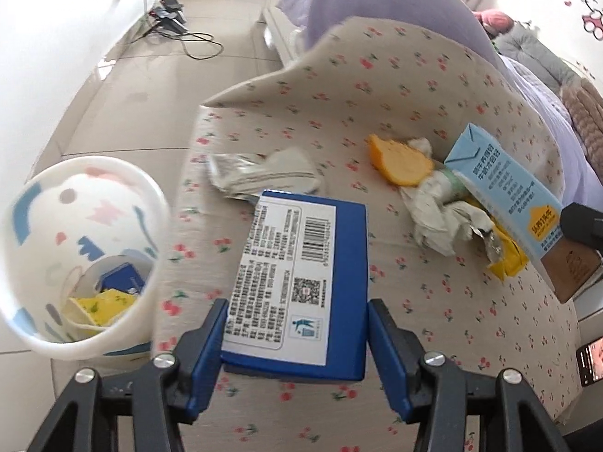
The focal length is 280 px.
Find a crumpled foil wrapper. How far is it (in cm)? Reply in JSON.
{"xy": [263, 172], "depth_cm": 22.2}
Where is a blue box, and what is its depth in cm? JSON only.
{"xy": [304, 280], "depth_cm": 11.8}
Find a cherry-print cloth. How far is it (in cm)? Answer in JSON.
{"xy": [425, 304], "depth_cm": 22.4}
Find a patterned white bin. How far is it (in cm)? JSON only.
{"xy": [75, 258], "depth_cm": 28.7}
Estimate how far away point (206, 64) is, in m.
0.901
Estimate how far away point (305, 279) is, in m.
0.119
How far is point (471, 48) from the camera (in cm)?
22.9
